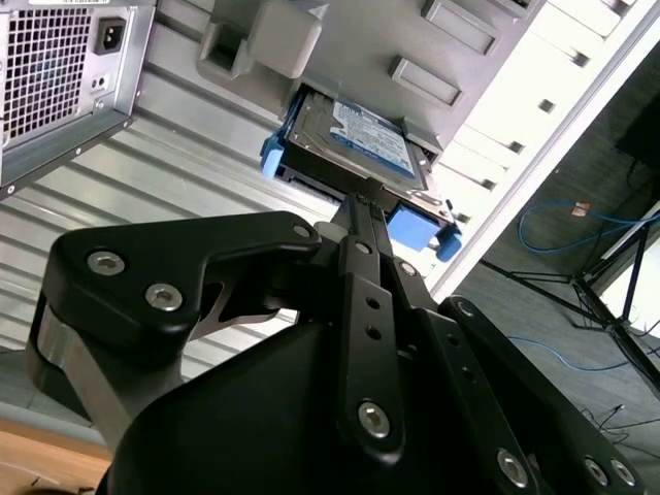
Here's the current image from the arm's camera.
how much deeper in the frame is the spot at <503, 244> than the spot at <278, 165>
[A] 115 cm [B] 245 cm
A
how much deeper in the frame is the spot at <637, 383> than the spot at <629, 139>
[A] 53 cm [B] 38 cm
A
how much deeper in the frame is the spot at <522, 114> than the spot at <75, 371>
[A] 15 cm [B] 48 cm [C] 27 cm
C
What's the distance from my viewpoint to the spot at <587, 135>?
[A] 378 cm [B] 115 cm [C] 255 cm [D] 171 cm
B
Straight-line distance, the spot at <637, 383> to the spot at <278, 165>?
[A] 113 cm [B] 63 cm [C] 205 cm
C
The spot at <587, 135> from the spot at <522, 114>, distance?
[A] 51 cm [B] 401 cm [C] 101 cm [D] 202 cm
C
